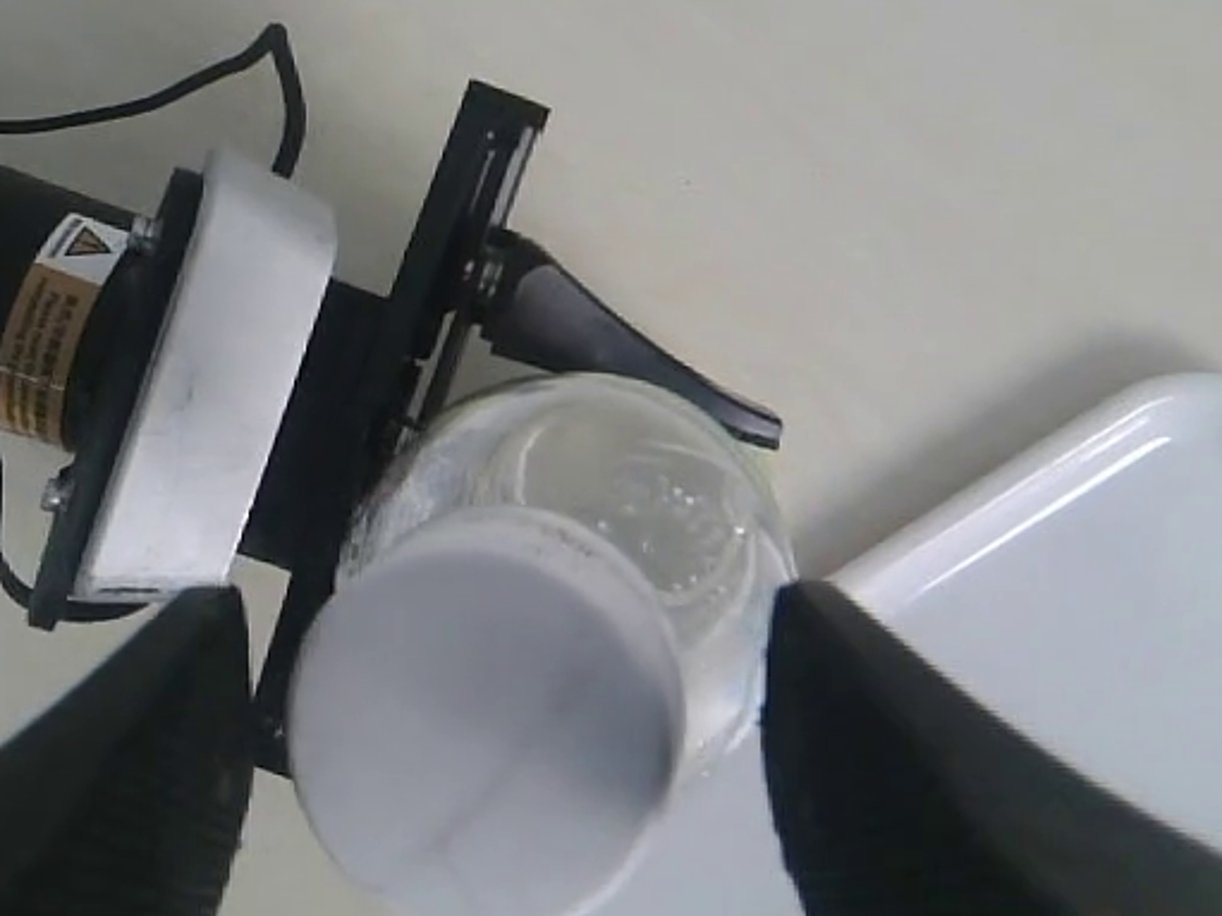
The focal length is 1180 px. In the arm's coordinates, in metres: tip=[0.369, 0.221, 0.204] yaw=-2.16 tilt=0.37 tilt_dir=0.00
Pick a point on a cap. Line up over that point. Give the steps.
Cap: at (484, 721)
Going straight down, the gripper lands at: (513, 674)
Error right in the picture: about -0.001 m
Error up in the picture: about -0.001 m
Picture right, in the arm's axes = (cos(yaw), sin(yaw)) = (cos(-2.16), sin(-2.16)) = (-0.556, -0.831)
Picture up, in the arm's axes = (-sin(yaw), cos(yaw)) = (0.831, -0.556)
Move = error right * picture right + error up * picture up = -0.001 * (-0.556, -0.831) + (-0.001) * (0.831, -0.556) = (0.000, 0.001) m
Target = tip + move = (0.369, 0.221) + (0.000, 0.001) = (0.369, 0.222) m
Distance to move = sqrt(0.000^2 + 0.001^2) = 0.001 m
Lined up already (within 0.02 m)? 0.001 < 0.02, so yes
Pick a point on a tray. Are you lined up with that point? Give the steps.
Tray: at (1101, 536)
Going straight down, the gripper lands at: (513, 674)
Error right in the picture: about 0.119 m
Error up in the picture: about -0.024 m (as if seen from straight overhead; perspective puts the point's pixel above the landing spot)
Picture right, in the arm's axes = (cos(yaw), sin(yaw)) = (cos(-2.16), sin(-2.16)) = (-0.556, -0.831)
Picture up, in the arm's axes = (-sin(yaw), cos(yaw)) = (0.831, -0.556)
Move = error right * picture right + error up * picture up = 0.119 * (-0.556, -0.831) + (-0.024) * (0.831, -0.556) = (-0.086, -0.086) m
Target = tip + move = (0.369, 0.221) + (-0.086, -0.086) = (0.283, 0.135) m
Distance to move = sqrt((-0.086)^2 + (-0.086)^2) = 0.122 m
Lined up (within 0.02 m)? 0.122 >= 0.02, so no
